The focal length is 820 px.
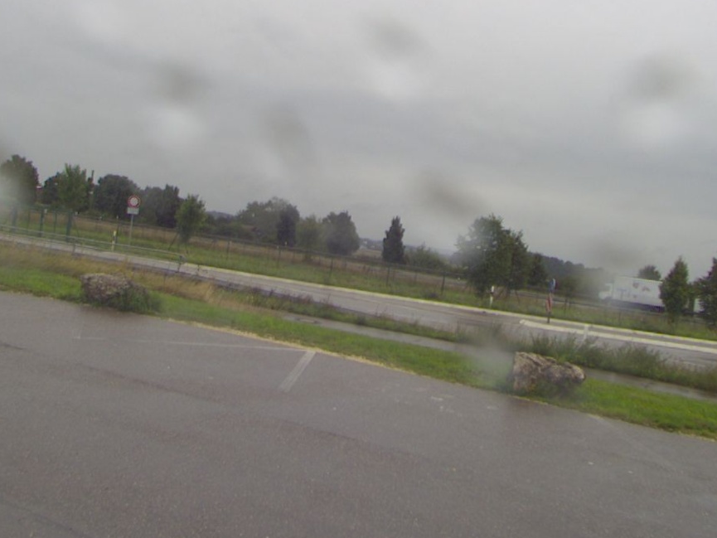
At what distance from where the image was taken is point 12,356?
309 inches

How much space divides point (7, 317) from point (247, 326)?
359cm

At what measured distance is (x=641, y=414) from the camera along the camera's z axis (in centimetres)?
947

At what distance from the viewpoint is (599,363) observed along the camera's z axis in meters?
23.0

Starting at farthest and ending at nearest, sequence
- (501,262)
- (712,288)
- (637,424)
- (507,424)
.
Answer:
1. (712,288)
2. (501,262)
3. (637,424)
4. (507,424)

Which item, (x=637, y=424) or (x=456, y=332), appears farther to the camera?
(x=456, y=332)

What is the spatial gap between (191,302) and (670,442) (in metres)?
8.62

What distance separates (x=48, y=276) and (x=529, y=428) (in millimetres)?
10355

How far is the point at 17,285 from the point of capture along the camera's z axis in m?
13.4

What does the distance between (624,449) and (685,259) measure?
6105 cm

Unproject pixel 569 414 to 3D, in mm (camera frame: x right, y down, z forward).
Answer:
(2289, 1524, 9128)

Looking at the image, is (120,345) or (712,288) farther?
(712,288)

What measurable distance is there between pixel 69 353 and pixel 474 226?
3893 centimetres

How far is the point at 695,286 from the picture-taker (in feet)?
209

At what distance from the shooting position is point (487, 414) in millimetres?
8332

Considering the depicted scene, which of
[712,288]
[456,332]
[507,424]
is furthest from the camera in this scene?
[712,288]

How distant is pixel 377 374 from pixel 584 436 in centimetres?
272

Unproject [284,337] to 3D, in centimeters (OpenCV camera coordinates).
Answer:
(-108, 96, 1182)

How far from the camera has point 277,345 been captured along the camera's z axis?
1091cm

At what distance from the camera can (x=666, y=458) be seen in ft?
24.7

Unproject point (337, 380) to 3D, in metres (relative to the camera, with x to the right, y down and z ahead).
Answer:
(-0.24, 1.17, 8.91)

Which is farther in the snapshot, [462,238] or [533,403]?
[462,238]

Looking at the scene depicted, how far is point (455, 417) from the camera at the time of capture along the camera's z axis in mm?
8144
